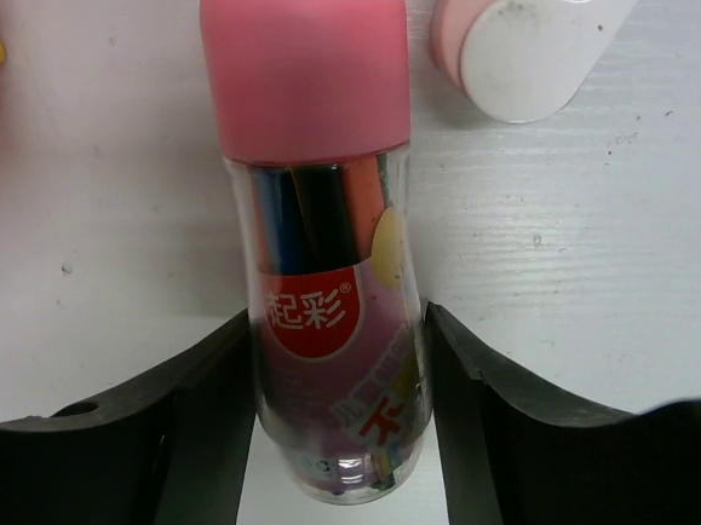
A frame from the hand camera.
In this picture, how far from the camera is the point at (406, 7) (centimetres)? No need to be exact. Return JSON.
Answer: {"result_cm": 11}
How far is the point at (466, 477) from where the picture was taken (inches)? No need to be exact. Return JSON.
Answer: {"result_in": 4}
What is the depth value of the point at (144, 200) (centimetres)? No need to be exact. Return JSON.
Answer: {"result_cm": 14}
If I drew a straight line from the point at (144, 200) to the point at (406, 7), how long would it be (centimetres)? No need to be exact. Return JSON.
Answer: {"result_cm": 9}
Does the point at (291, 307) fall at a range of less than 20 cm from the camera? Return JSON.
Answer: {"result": true}
